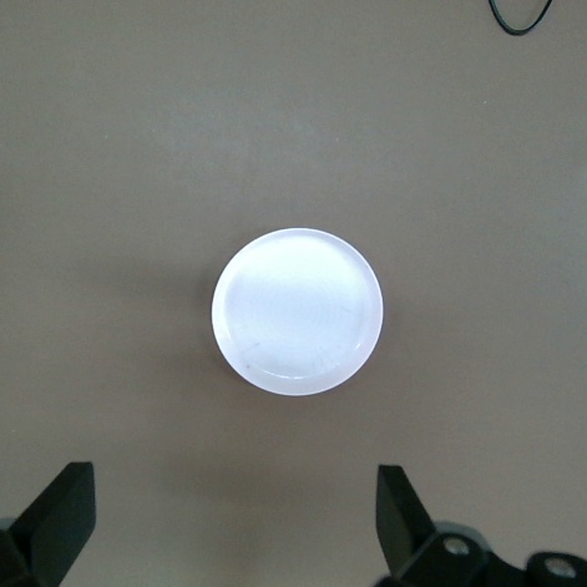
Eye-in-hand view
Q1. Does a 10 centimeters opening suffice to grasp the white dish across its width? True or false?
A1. False

